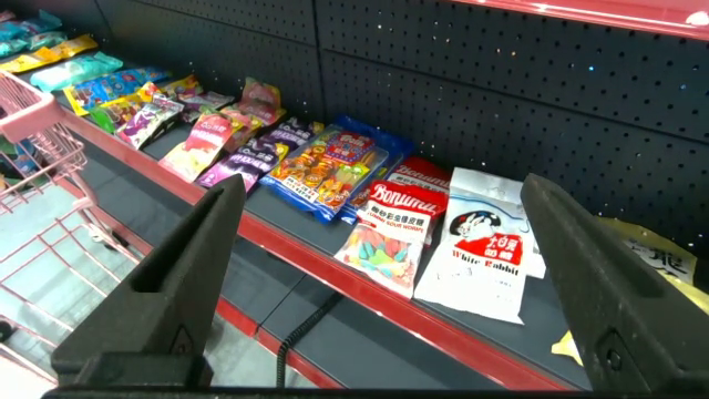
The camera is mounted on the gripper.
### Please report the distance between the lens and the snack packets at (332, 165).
Roughly 65 cm.

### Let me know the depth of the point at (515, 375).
Roughly 44 cm.

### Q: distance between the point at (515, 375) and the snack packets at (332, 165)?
Roughly 42 cm.

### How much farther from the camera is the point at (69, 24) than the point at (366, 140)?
Roughly 53 cm.

